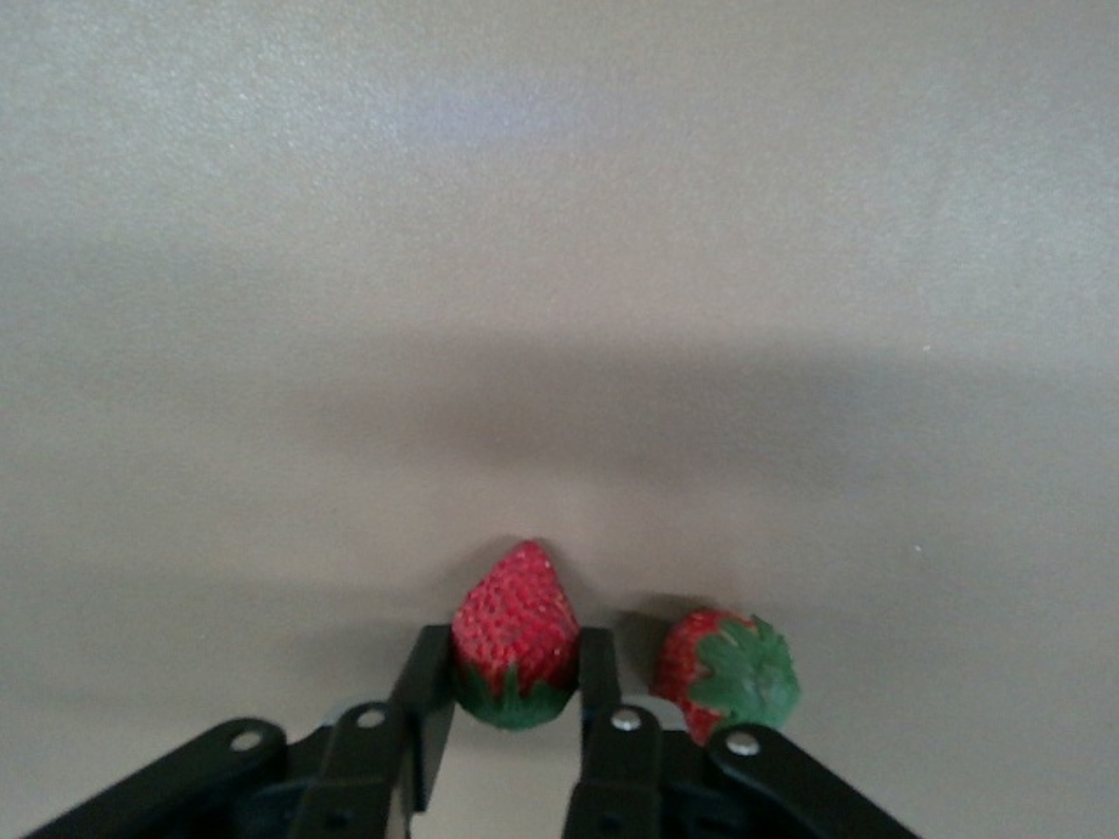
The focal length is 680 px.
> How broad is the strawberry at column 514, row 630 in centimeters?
~2.7 cm.
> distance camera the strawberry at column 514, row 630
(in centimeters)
~14.3 cm.
